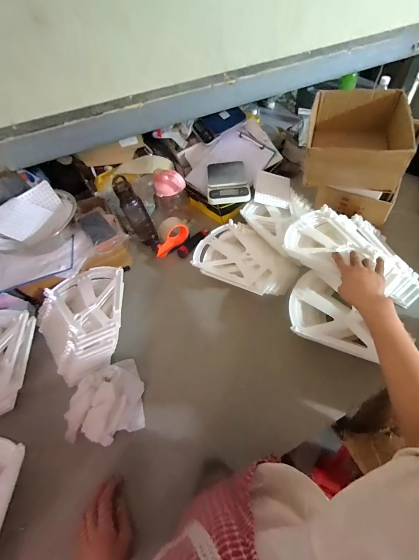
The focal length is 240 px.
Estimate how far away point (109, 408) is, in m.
0.522
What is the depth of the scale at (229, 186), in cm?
84.4
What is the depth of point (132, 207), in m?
0.741
